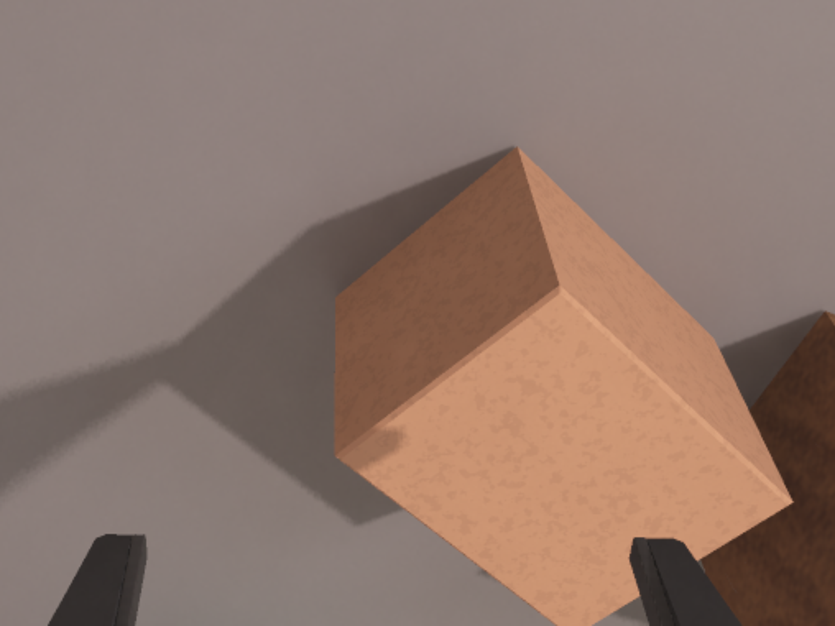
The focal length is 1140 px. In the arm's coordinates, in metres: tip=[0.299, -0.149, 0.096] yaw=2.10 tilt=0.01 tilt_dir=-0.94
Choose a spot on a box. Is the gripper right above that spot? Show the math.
Box: at (543, 398)
Going straight down, the gripper lands at: (371, 207)
Error right in the picture: about 0.028 m
Error up in the picture: about -0.008 m
Picture right, in the arm's axes = (cos(yaw), sin(yaw)) = (cos(2.10), sin(2.10)) = (-0.505, 0.863)
Picture up, in the arm's axes = (-sin(yaw), cos(yaw)) = (-0.863, -0.505)
Move = error right * picture right + error up * picture up = 0.028 * (-0.505, 0.863) + (-0.008) * (-0.863, -0.505) = (-0.007, 0.028) m
New position = tip + move = (0.299, -0.149) + (-0.007, 0.028) = (0.292, -0.121) m
Distance to move = sqrt((-0.007)^2 + 0.028^2) = 0.029 m
Lined up (within 0.02 m)? 0.029 >= 0.02, so no
